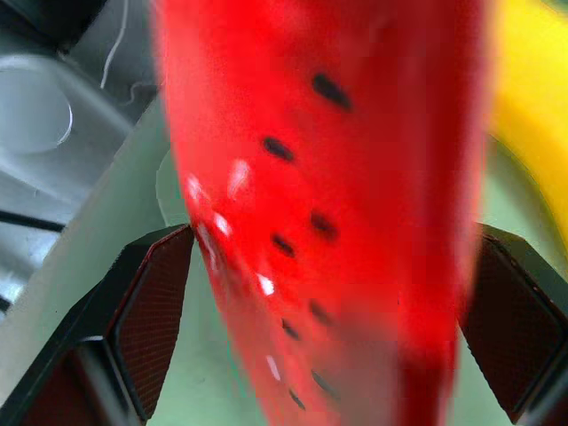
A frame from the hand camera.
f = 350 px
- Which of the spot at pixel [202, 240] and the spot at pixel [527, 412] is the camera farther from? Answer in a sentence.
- Out of the spot at pixel [202, 240] and the spot at pixel [527, 412], the one further from the camera is the spot at pixel [202, 240].
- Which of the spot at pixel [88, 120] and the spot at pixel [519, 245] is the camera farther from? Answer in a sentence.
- Out of the spot at pixel [88, 120] and the spot at pixel [519, 245], the one further from the camera is the spot at pixel [88, 120].
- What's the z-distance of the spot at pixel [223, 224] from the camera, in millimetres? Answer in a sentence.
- The camera is separated from the spot at pixel [223, 224] by 84 mm.
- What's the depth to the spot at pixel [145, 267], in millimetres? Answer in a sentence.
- Along the camera's viewing axis, the spot at pixel [145, 267] is 68 mm out.
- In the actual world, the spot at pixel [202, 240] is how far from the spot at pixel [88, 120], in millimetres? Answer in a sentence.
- distance from the spot at pixel [202, 240] to the spot at pixel [88, 120] is roughly 234 mm
